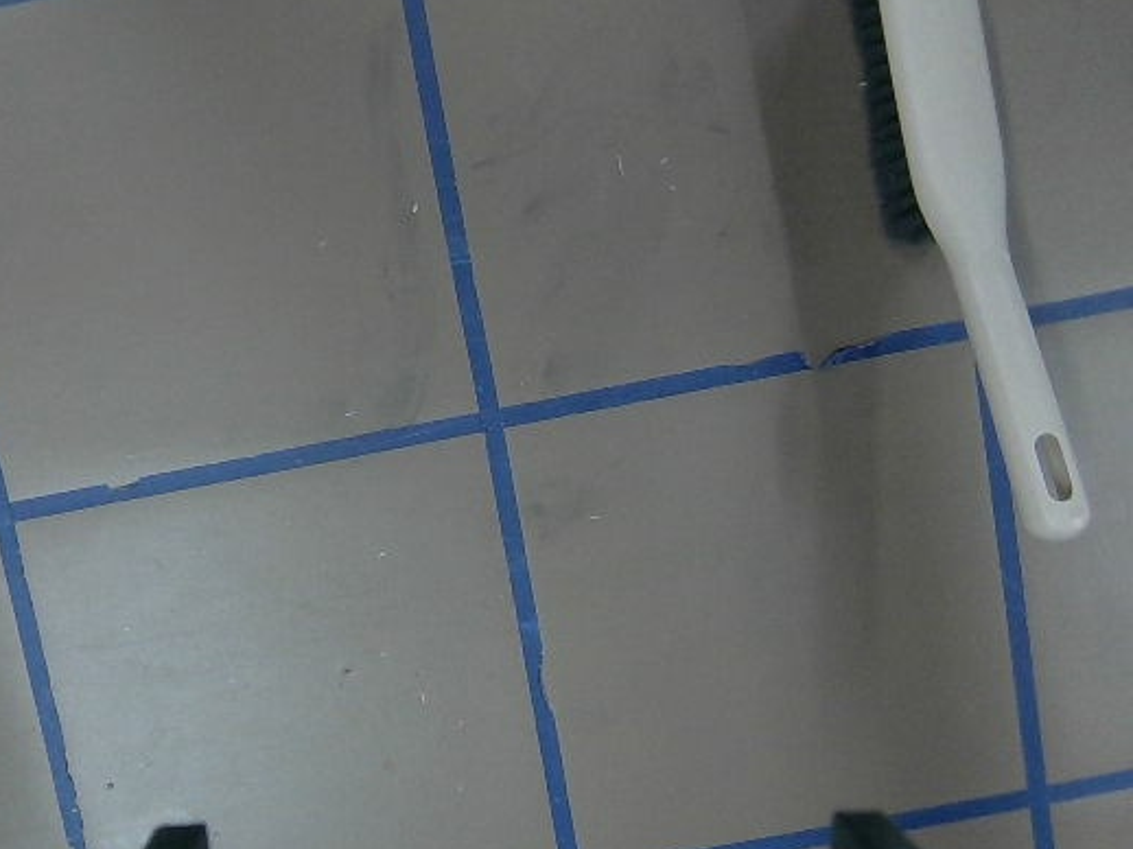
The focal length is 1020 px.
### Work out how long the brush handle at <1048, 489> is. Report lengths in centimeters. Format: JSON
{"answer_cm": 12.3}

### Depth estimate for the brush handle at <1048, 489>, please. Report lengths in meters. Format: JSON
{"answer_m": 0.406}

